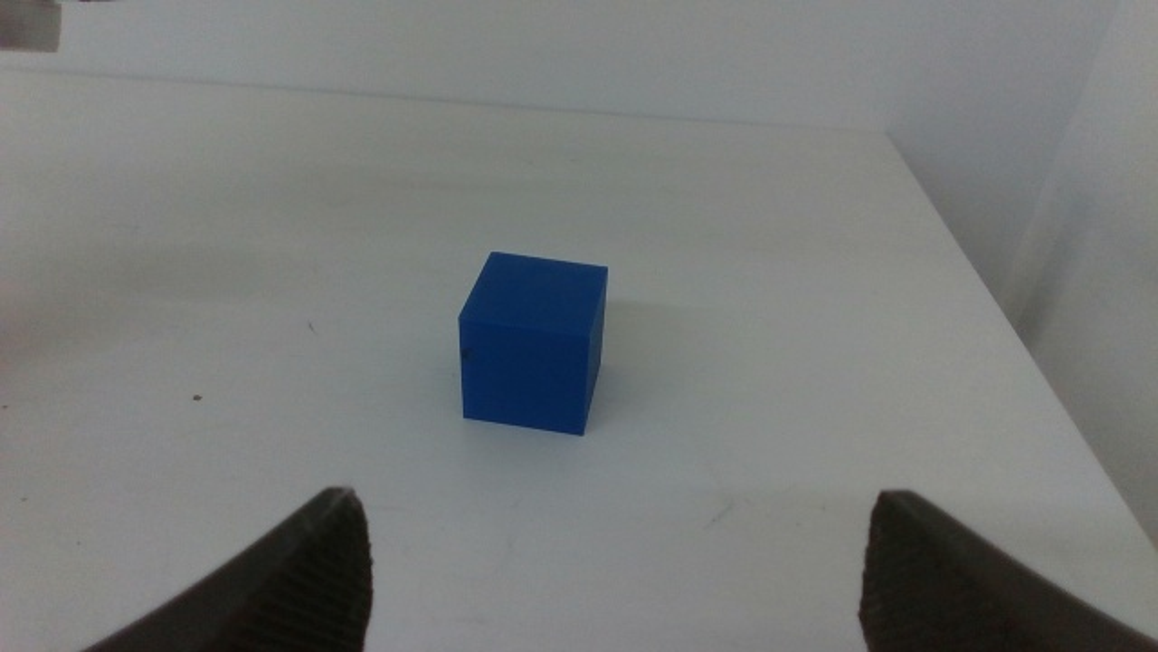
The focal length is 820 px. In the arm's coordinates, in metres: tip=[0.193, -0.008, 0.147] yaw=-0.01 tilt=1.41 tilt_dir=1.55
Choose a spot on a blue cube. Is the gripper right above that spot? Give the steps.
Blue cube: at (529, 341)
Where the gripper would land: below the picture
Error right in the picture: about -0.022 m
Error up in the picture: about 0.172 m
Picture right, in the arm's axes = (cos(yaw), sin(yaw)) = (cos(-0.01), sin(-0.01)) = (1.000, -0.010)
Picture up, in the arm's axes = (-sin(yaw), cos(yaw)) = (0.010, 1.000)
Move = error right * picture right + error up * picture up = -0.022 * (1.000, -0.010) + 0.172 * (0.010, 1.000) = (-0.020, 0.172) m
Goal = tip + move = (0.193, -0.008) + (-0.020, 0.172) = (0.173, 0.164) m
Length of the move = sqrt((-0.020)^2 + 0.172^2) = 0.173 m
Lined up (within 0.02 m)? 0.173 >= 0.02, so no
